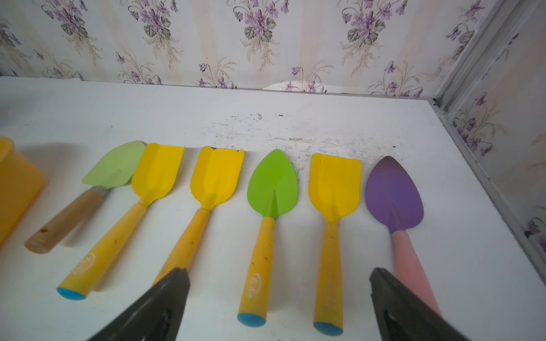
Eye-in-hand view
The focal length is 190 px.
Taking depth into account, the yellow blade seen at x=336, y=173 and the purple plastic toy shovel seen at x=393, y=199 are 87 mm apart.
